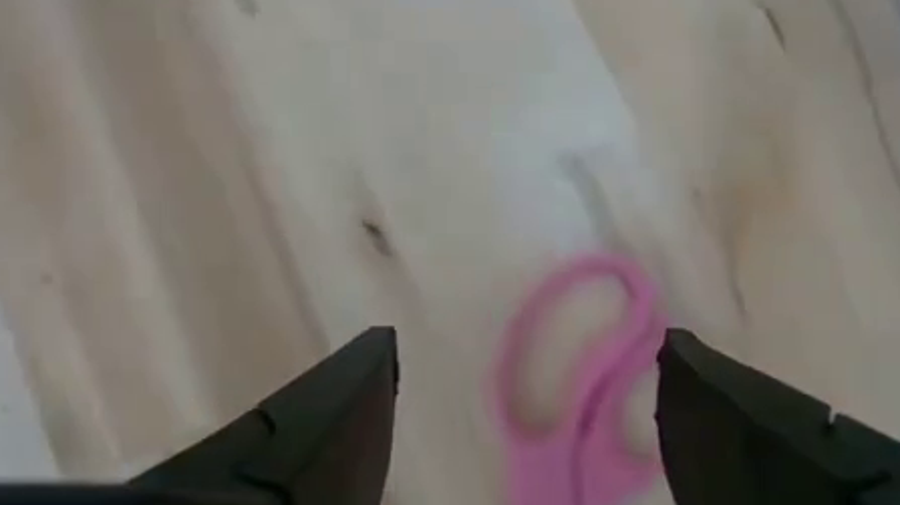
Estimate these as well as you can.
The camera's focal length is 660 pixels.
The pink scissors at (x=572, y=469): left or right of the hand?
Confirmed: right.

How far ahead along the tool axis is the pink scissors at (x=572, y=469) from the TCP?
About 1.4 inches.

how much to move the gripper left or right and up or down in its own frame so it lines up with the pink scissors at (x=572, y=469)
It's 0.7 inches to the right and 2.1 inches down.

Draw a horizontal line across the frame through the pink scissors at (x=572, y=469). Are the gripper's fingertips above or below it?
The gripper's fingertips appear above the pink scissors at (x=572, y=469) in the frame.

